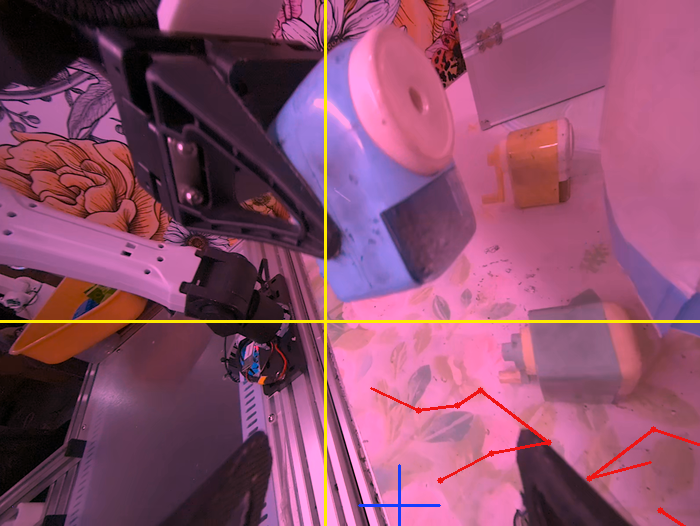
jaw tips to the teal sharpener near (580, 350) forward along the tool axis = 10 cm
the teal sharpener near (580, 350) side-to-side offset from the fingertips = Right 13 cm
